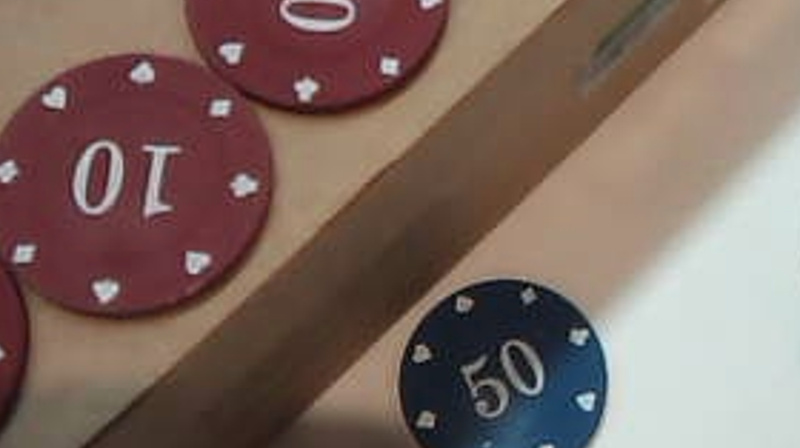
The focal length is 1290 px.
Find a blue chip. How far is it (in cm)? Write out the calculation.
Position in the image: (501, 386)
Endpoints: (401, 383), (607, 383)
Span in pixels = 607 - 401 = 206 px
Actual span ≈ 3.8 cm
Depth = focal length * actual span / span in pixels = 1290 * 3.8 / 206 = 23.8 cm
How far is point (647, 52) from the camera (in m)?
0.25
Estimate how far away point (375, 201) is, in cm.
19.0
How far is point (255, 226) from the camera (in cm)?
17.9
